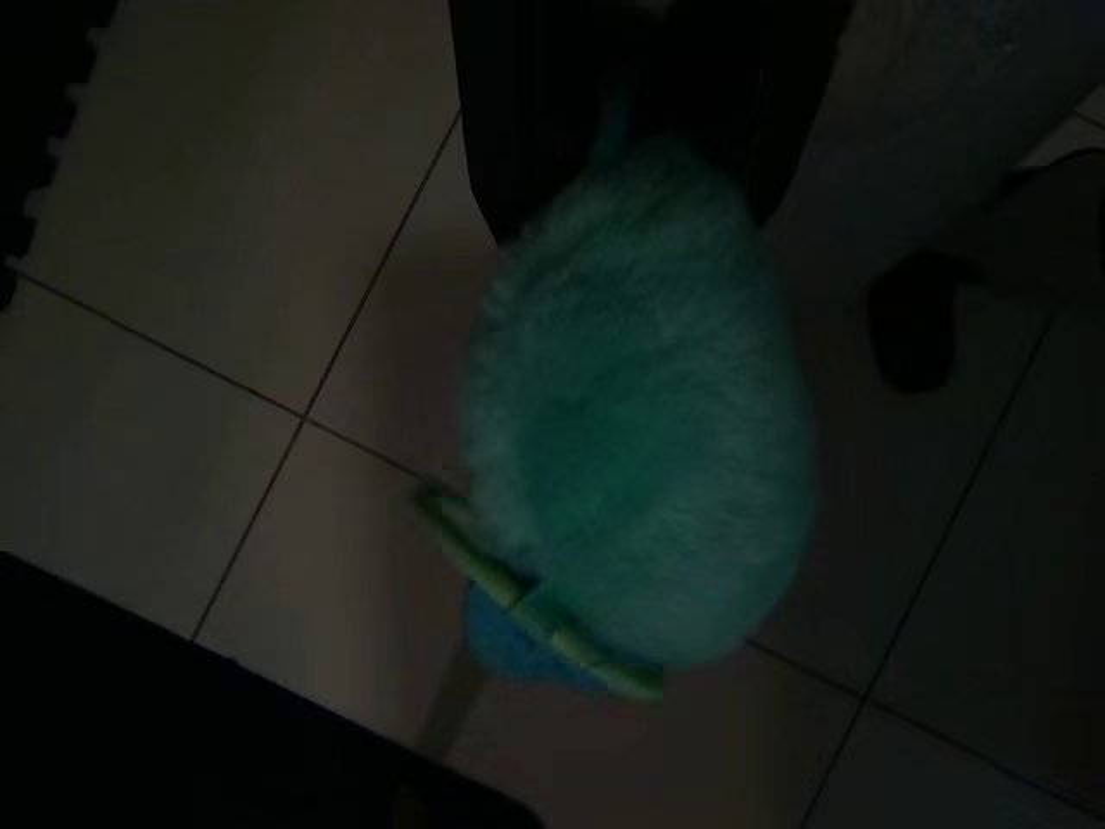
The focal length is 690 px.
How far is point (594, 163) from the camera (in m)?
0.068
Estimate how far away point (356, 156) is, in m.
0.680
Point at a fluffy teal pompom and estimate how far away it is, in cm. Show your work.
Location: (639, 432)
Edge pixels: (593, 172), (675, 666)
Span in the image = sqrt((675 - 593)**2 + (666 - 172)**2) = 501 px
Physical span ~ 5.5 cm
Depth = focal length * physical span / span in the image = 690 * 5.5 / 501 = 7.6 cm
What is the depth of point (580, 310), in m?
0.068
